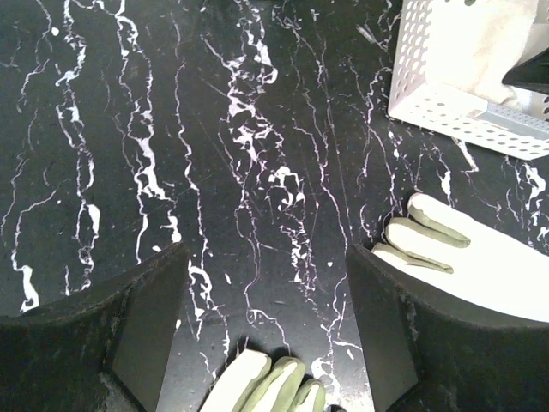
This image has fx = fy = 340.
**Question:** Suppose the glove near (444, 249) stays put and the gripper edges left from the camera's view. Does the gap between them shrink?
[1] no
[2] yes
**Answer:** [1]

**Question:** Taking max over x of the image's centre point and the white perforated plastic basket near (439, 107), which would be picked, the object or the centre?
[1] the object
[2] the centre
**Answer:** [1]

